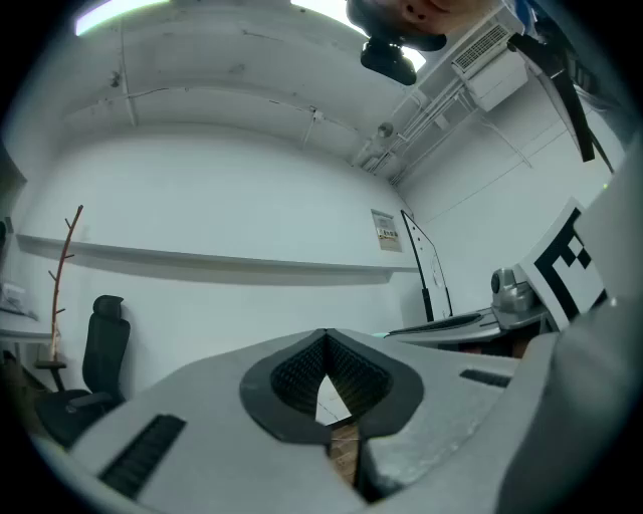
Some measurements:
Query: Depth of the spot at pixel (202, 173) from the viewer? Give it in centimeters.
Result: ~103.9 centimeters.
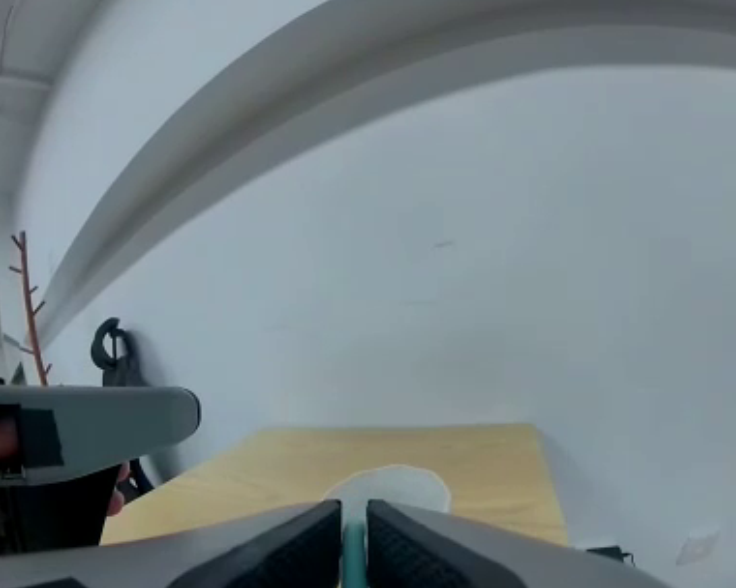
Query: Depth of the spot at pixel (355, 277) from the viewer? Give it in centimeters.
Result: ~56.1 centimeters.
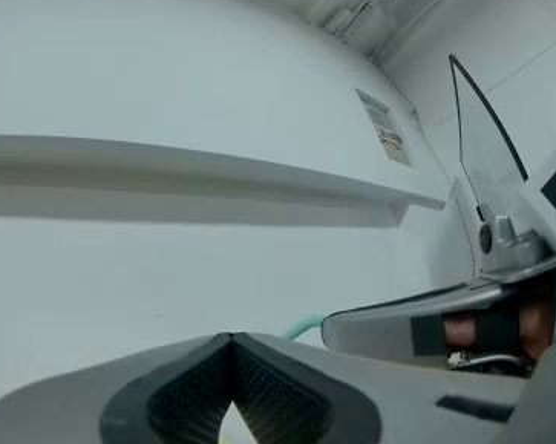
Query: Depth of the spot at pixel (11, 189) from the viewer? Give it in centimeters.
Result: ~37.6 centimeters.
